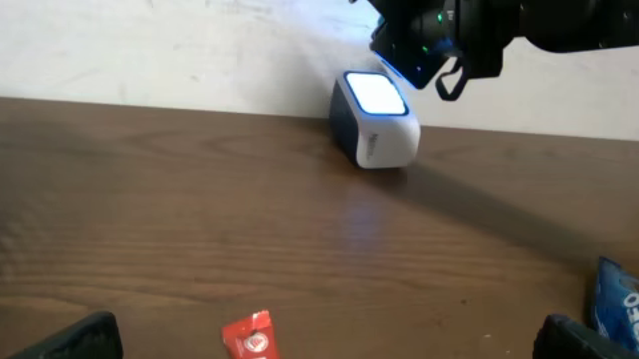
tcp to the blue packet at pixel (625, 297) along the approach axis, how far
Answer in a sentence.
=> Moving straight along its axis, the tool tip reaches the level of the blue packet at pixel (625, 297) after 19.2 cm.
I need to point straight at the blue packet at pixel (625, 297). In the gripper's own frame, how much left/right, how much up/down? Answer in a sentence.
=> To line the gripper up with the blue packet at pixel (625, 297) in its own frame, it should move 23.4 cm to the right and 15.4 cm down.
